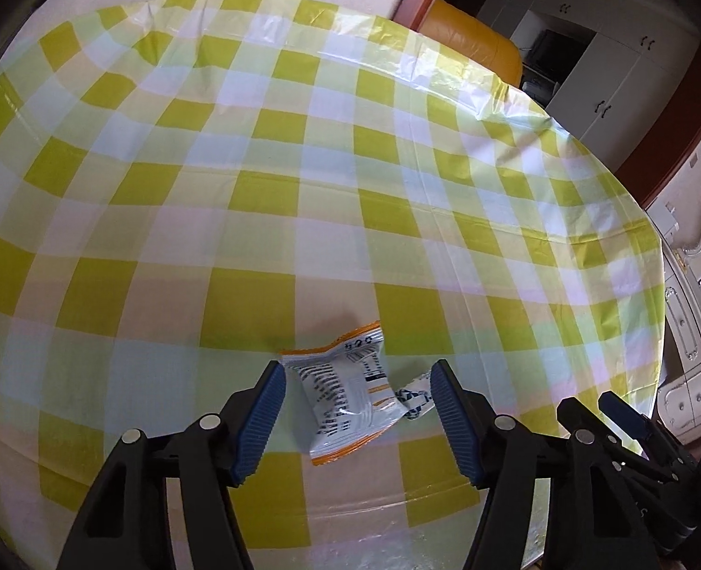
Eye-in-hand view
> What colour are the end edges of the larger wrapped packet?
The end edges of the larger packet are orange.
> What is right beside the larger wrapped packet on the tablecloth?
A smaller patterned wrapped item is right beside the larger packet.
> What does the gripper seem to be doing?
The gripper seems to be reaching to pick up a small wrapped packet.
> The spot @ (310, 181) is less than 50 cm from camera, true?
Yes
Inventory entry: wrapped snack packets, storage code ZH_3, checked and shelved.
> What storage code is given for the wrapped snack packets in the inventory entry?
The storage code given is ZH_3.
